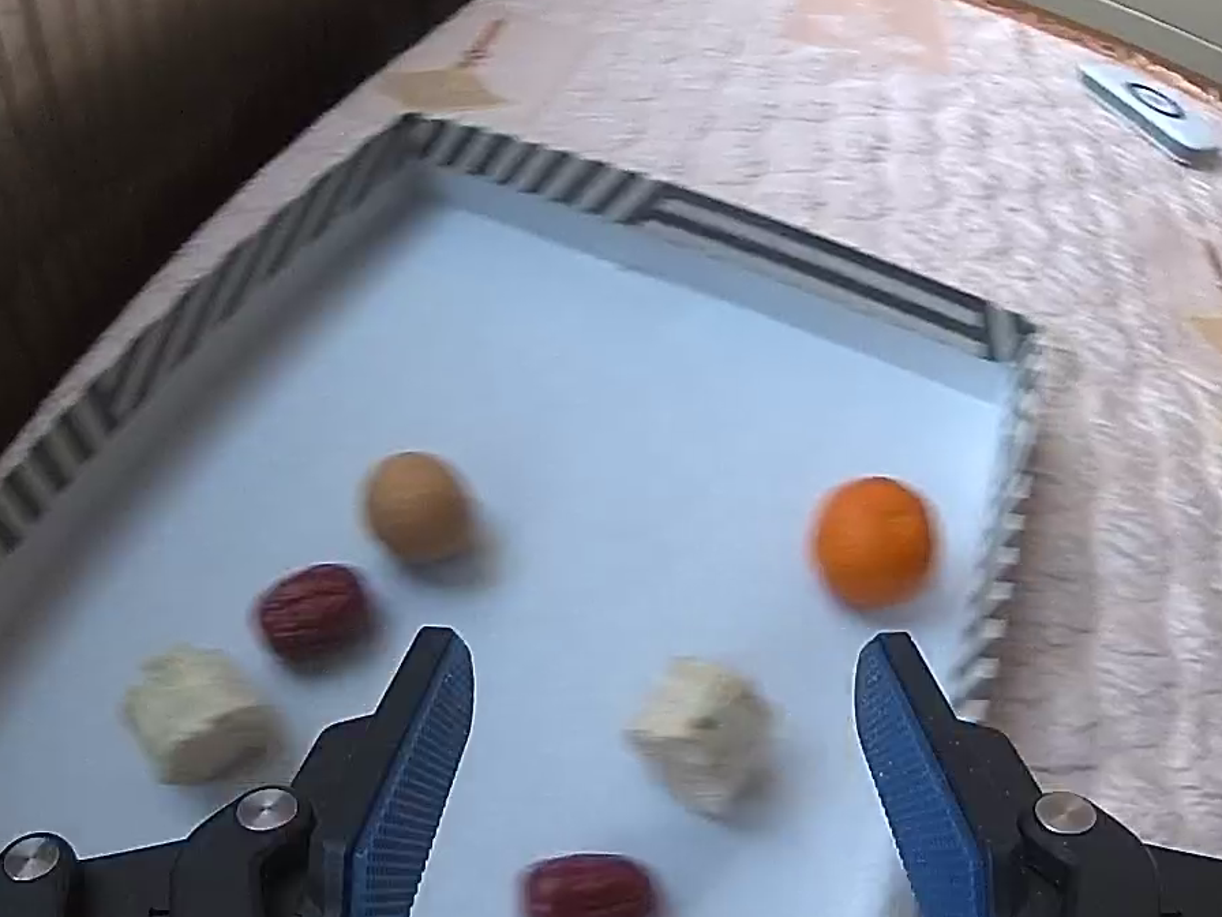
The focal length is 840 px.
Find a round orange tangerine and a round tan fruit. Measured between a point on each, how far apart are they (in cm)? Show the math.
Round orange tangerine: at (873, 543), depth ≈ 19.2 cm
Round tan fruit: at (416, 505), depth ≈ 18.7 cm
Offset in the image plane ≈ 10.6 cm
Depth offset = 19.2 − 18.7 = 0.5 cm
Straight-line distance = √(offset in the image plane² + depth offset²) = √(10.6² + 0.5²) = 10.6 cm
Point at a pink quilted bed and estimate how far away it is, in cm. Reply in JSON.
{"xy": [1082, 325], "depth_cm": 29.6}
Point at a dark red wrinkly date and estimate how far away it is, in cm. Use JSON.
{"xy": [318, 614], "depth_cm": 17.6}
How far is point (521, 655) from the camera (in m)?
0.191
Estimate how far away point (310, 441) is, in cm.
22.1
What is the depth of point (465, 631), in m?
0.193
